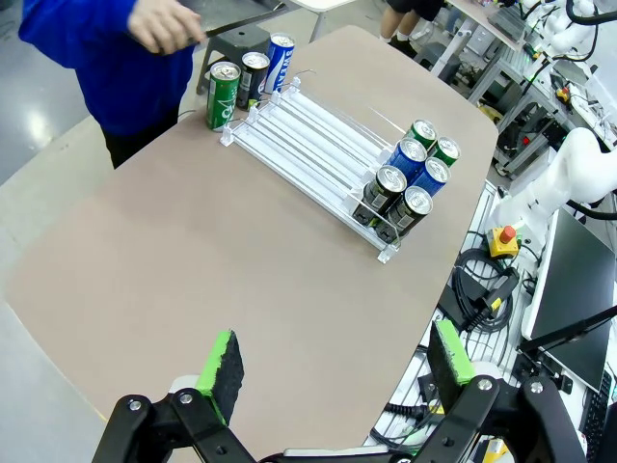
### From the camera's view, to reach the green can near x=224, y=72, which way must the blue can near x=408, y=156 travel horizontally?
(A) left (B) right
A

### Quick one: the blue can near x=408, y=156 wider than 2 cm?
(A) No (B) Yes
B

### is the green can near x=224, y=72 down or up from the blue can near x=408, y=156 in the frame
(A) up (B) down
A

